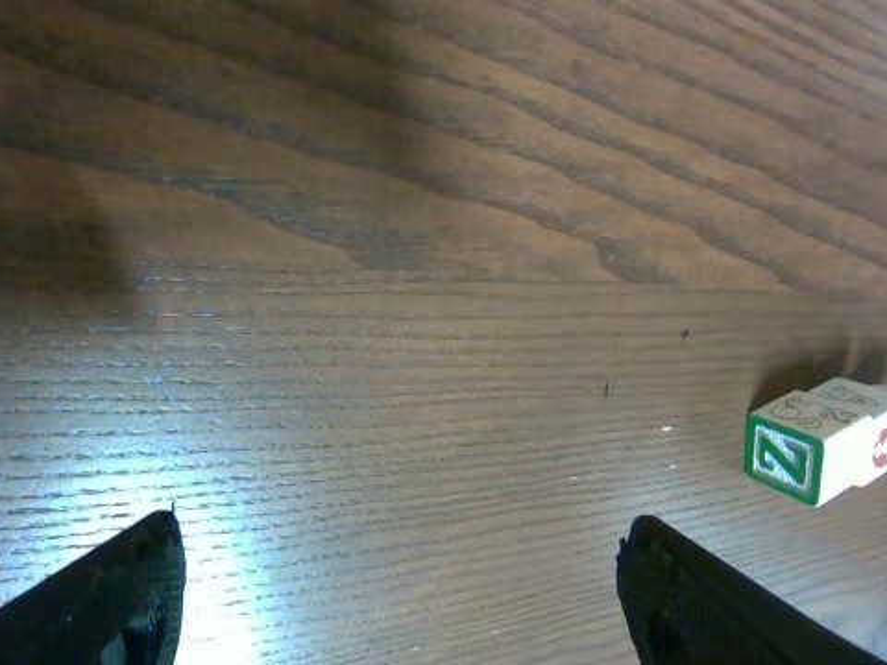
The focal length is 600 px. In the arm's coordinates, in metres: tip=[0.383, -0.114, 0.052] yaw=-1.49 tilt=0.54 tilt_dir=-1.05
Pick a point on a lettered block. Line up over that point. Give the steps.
Lettered block: pixel (886, 405)
Where the gripper would land: (279, 417)
Error right in the picture ≈ 0.232 m
Error up in the picture ≈ -0.025 m
Picture right, in the arm's axes = (cos(yaw), sin(yaw)) = (cos(-1.49), sin(-1.49)) = (0.081, -0.997)
Picture up, in the arm's axes = (-sin(yaw), cos(yaw)) = (0.997, 0.081)
Move = error right × picture right + error up × picture up = 0.232 × (0.081, -0.997) + (-0.025) × (0.997, 0.081) = (-0.006, -0.233) m
New position = tip + move = (0.383, -0.114) + (-0.006, -0.233) = (0.377, -0.347) m
Length of the move = √((-0.006)² + (-0.233)²) = 0.233 m
Lined up to begin with (within 0.02 m)? 0.233 ≥ 0.02, so no
